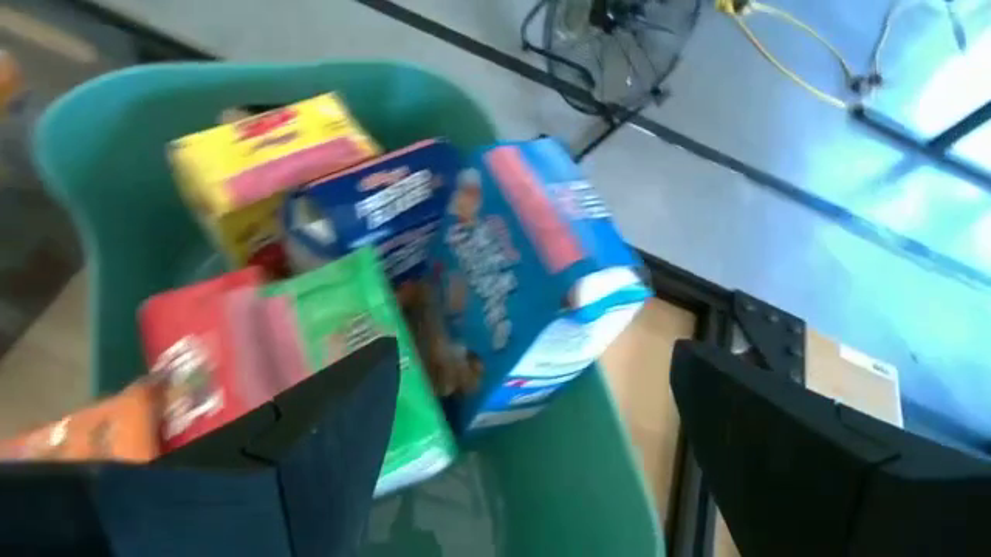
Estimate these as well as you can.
**Question:** Looking at the image, does the teal bin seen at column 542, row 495 sit to the right of the end effector?
(a) No
(b) Yes
**Answer:** (b)

**Question:** How far should the hand move laterally to line up with the yellow box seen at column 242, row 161?
(a) 11 centimetres right
(b) 11 centimetres left
**Answer:** (b)

**Question:** How far ahead, along the approach direction, is the teal bin from the gripper fingers?
(a) 9 centimetres
(b) 5 centimetres
**Answer:** (a)

**Question:** If the end effector travels 20 centimetres straight along where it's pointed, does it stop short of the yellow box?
(a) Yes
(b) No
**Answer:** (b)

**Question:** How far vertically does the yellow box sit from the gripper's forward line, in the gripper's own frame?
(a) 3 centimetres up
(b) 3 centimetres down
**Answer:** (a)

